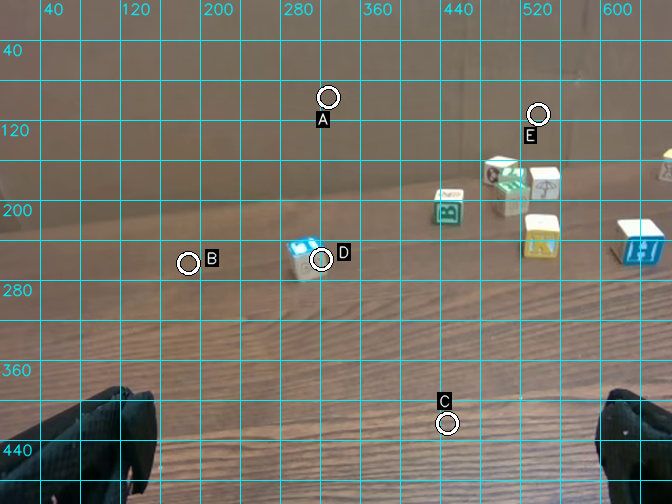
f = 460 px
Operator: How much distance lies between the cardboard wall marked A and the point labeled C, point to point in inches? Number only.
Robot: 17.1
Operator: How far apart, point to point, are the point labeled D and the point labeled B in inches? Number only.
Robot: 6.4
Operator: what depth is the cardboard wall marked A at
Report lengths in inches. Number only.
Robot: 22.8
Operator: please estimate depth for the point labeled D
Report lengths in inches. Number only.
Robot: 17.3
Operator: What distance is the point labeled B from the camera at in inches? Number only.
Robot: 19.9
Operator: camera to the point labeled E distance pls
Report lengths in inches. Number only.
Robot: 22.8
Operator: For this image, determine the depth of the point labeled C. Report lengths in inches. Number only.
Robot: 11.1
